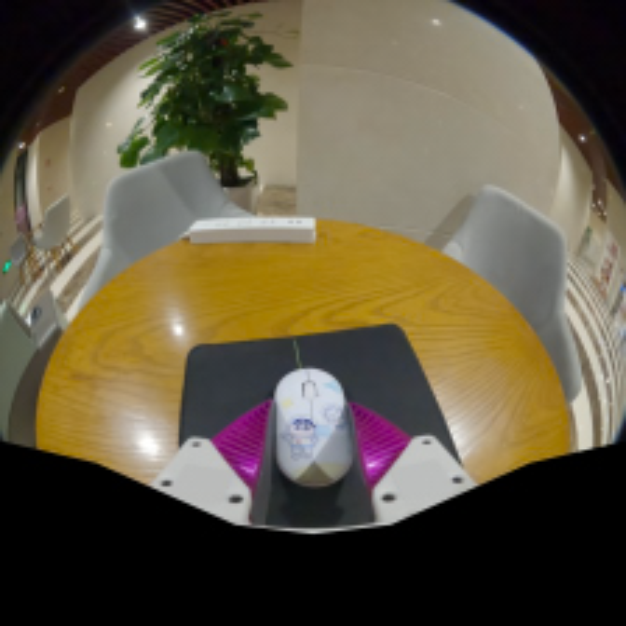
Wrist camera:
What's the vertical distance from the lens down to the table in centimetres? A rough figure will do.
21 centimetres.
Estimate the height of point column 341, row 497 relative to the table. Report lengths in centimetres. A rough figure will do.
0 centimetres.
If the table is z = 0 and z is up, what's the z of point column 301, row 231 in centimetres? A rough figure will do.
2 centimetres.
